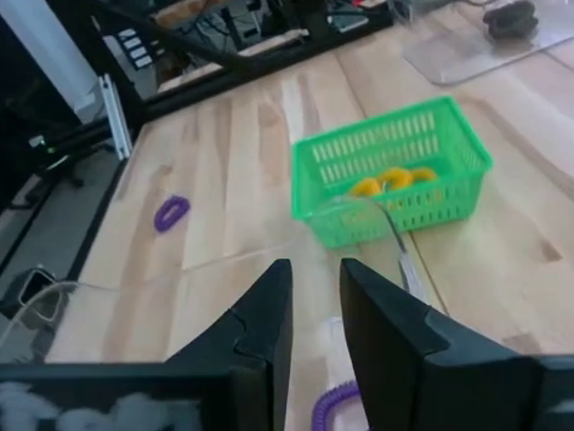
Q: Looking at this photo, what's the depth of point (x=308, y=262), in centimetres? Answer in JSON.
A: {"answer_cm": 34.9}
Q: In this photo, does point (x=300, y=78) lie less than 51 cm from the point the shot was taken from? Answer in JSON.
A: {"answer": false}
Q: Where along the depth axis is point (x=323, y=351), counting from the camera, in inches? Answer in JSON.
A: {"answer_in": 11.2}
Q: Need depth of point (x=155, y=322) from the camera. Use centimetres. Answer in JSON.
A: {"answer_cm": 36.4}
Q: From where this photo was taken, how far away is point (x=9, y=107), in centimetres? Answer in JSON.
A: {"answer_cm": 264.9}
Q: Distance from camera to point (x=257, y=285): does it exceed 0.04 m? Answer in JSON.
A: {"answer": true}
